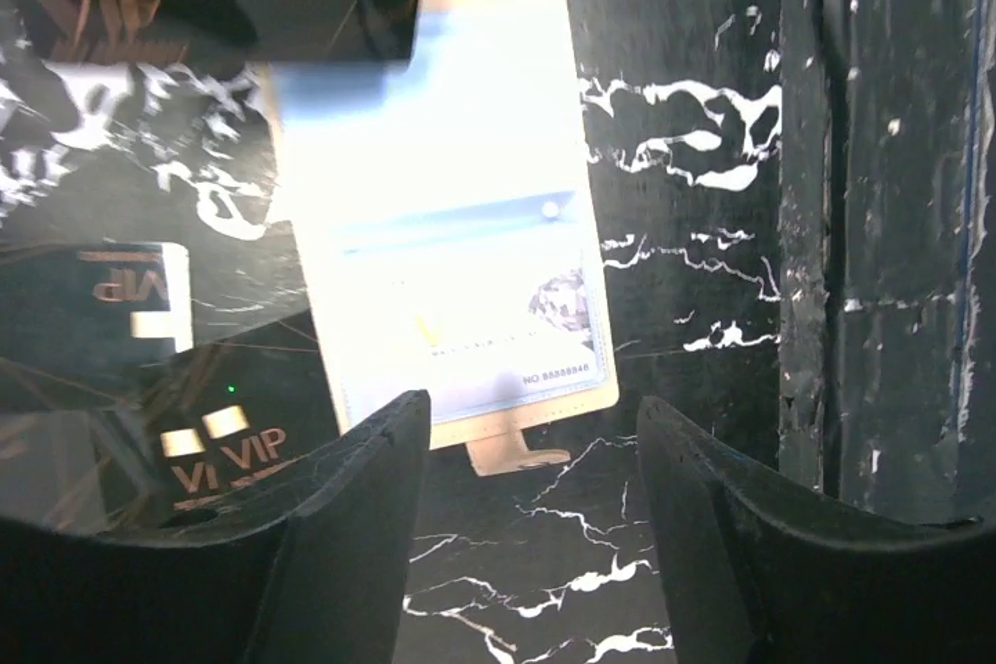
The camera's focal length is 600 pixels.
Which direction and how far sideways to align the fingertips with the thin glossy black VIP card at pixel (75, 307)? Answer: 0.145m to the left
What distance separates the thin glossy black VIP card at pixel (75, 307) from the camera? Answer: around 0.188m
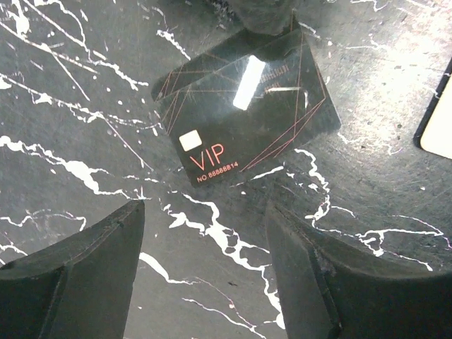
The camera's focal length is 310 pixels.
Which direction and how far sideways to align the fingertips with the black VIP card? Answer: 0.022m to the right
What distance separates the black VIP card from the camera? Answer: around 0.160m
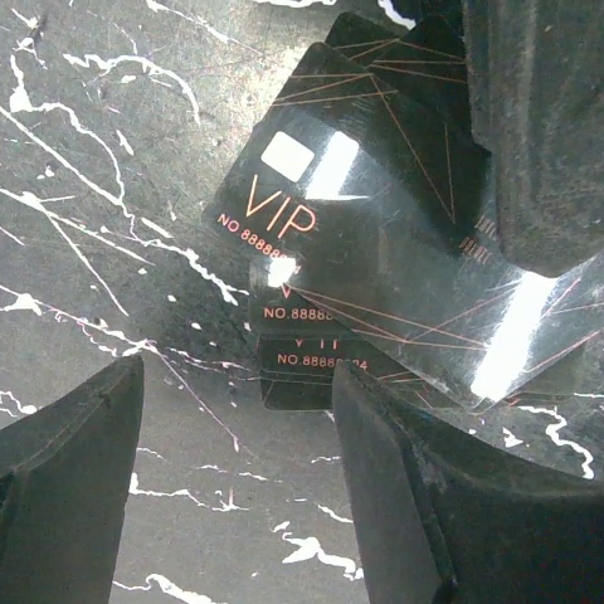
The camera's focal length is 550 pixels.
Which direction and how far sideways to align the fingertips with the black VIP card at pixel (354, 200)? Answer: 0.032m to the right
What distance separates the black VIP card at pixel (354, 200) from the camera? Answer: around 0.143m
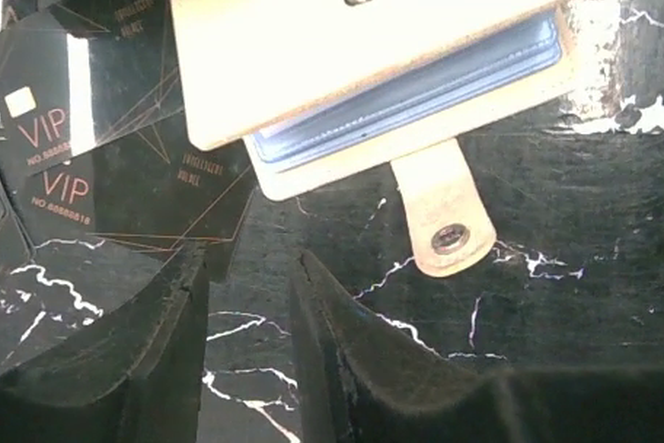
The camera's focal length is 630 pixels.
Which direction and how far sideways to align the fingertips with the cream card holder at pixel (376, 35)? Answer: 0.032m to the right
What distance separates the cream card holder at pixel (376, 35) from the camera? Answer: around 0.152m
